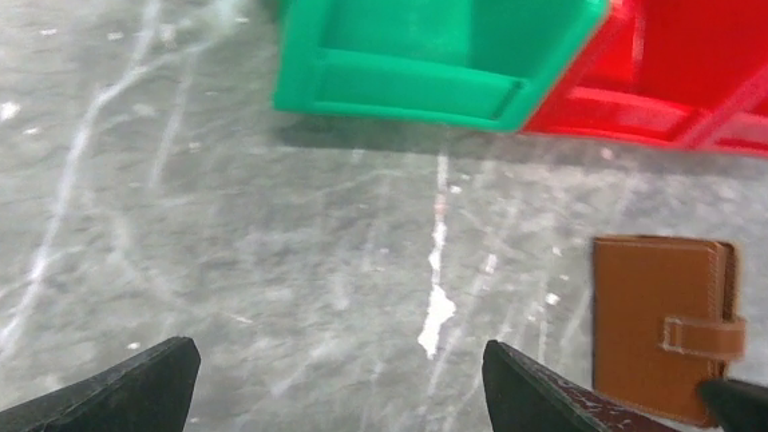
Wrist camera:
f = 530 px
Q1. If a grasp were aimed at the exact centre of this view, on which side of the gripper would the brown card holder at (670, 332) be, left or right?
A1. Right.

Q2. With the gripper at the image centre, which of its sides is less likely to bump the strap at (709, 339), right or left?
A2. Left.

